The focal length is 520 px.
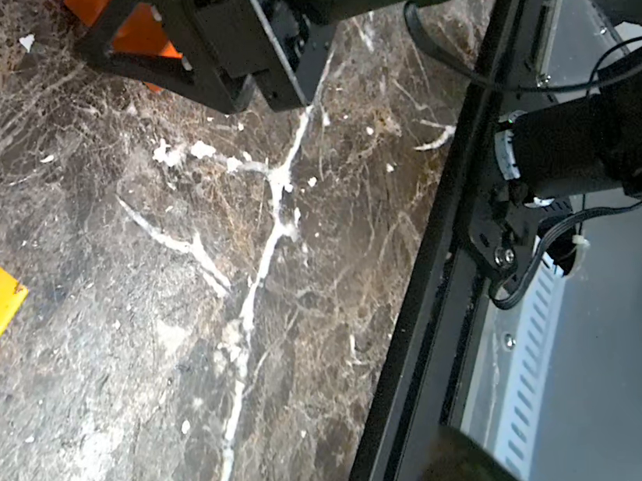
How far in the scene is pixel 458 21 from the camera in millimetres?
464

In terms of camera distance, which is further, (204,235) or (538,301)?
(538,301)

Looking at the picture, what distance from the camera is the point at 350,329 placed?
0.322 meters

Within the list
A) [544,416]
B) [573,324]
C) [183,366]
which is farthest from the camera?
[573,324]

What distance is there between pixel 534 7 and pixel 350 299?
389mm

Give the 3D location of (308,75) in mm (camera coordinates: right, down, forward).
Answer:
(-4, -52, 178)

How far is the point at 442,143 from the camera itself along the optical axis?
419mm

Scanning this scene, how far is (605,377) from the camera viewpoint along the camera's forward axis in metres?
0.521

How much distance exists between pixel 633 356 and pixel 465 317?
227 mm

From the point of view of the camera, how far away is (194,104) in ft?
0.850

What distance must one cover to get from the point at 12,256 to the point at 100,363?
0.056 m

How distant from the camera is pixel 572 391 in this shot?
479 millimetres

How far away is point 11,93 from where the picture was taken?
0.189m

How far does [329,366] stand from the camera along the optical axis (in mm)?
306

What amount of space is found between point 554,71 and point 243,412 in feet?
1.479

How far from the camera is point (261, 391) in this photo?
0.271 meters

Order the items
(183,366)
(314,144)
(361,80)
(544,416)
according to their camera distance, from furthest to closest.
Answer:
(544,416) > (361,80) > (314,144) > (183,366)

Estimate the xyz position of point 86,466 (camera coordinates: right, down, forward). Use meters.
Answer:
(-0.092, 0.084, 0.202)

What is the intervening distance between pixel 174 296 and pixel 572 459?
13.30 inches

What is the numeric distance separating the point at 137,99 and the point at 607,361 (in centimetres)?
44.4

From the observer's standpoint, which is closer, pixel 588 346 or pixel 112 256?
pixel 112 256

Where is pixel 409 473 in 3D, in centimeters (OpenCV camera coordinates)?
(4.1, 11.8, 34.0)

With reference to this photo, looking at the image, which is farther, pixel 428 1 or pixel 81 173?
pixel 81 173
